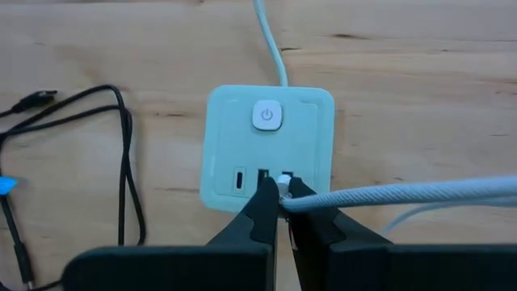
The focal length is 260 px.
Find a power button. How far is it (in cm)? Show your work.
Pixel: (266, 117)
Opposite edges: (252, 115), (281, 115)
Size in the image = 281 - 252 = 29 px
True size ≈ 1.5 cm
Depth = focal length × true size / size in the image = 260 × 1.5 / 29 = 13.4 cm
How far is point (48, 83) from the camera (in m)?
0.258
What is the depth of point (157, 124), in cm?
23.7
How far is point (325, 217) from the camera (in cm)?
7.1
